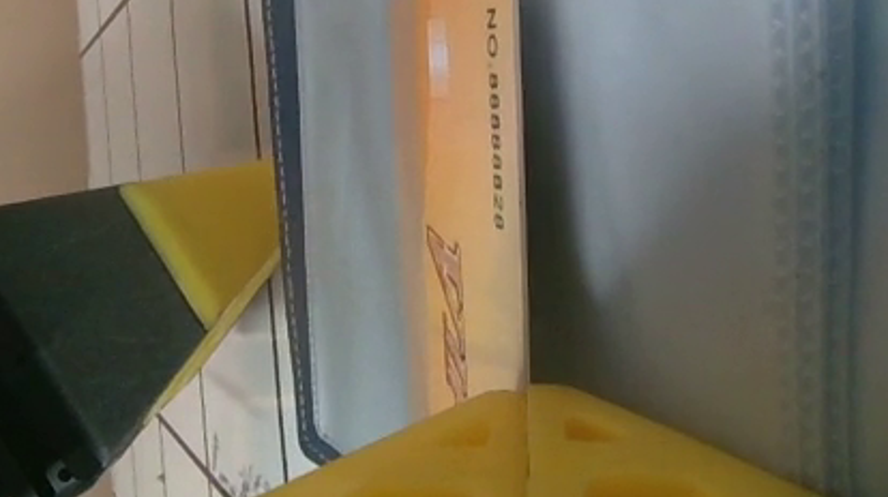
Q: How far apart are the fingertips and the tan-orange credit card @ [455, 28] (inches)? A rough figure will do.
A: roughly 2 inches
